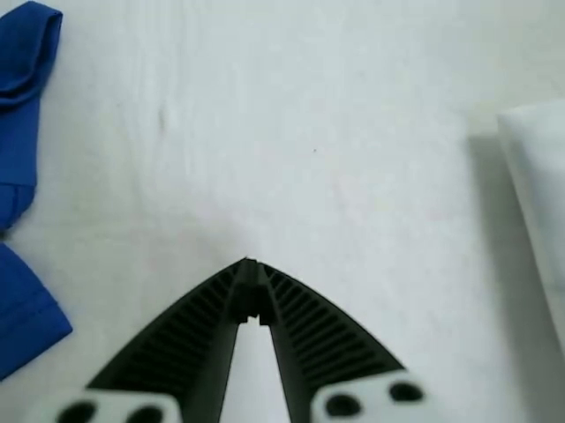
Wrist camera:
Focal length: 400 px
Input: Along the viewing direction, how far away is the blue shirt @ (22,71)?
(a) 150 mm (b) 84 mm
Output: a
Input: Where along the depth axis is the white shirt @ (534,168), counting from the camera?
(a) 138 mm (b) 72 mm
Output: a
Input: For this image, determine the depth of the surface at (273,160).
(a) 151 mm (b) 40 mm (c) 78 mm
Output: a
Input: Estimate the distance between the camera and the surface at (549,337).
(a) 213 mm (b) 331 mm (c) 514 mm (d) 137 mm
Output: d
